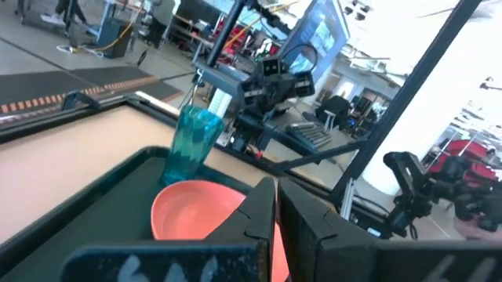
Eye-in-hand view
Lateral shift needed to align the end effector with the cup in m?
0.115 m to the left
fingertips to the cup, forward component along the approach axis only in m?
0.373 m
